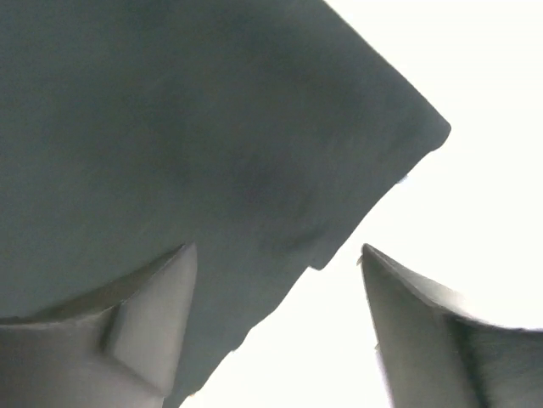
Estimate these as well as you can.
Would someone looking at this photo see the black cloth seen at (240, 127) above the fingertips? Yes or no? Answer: yes
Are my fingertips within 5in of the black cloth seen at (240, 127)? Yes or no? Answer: yes
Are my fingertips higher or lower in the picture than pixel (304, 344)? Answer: higher
